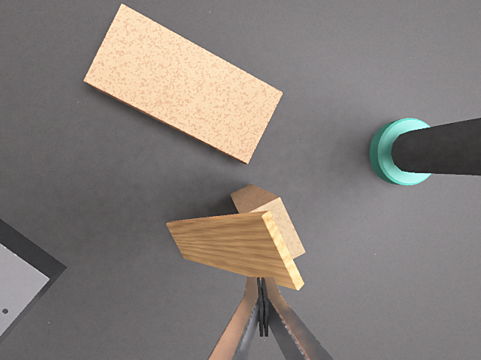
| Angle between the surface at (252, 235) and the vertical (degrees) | 30 degrees |
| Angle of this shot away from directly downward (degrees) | 6 degrees |
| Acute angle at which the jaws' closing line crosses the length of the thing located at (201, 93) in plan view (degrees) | 26 degrees |
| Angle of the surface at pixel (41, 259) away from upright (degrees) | 0 degrees |
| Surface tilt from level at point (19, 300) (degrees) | 0 degrees |
